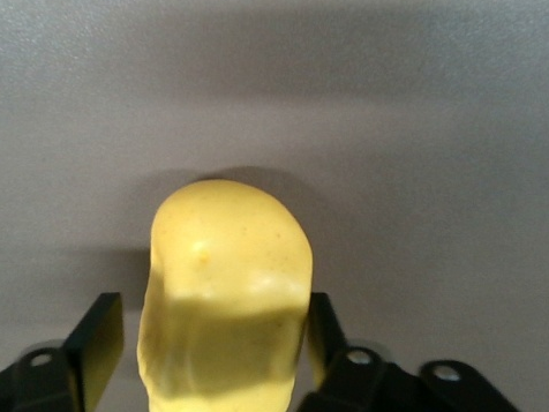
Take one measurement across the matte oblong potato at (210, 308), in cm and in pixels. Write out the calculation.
Real span ≈ 4.9 cm
Endpoints: (145, 301), (303, 320)
Span in pixels = sqrt((303 - 145)^2 + (320 - 301)^2) = 159 px
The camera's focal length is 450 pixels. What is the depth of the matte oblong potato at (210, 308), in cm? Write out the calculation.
Depth = focal length * real span / span in pixels = 450 * 4.9 / 159 = 13.9 cm
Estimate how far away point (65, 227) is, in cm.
16.6
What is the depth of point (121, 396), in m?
0.185
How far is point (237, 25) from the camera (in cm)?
14.7
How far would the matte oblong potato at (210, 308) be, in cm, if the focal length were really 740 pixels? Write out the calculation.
Depth = focal length * real span / span in pixels = 740 * 4.9 / 159 = 22.8 cm
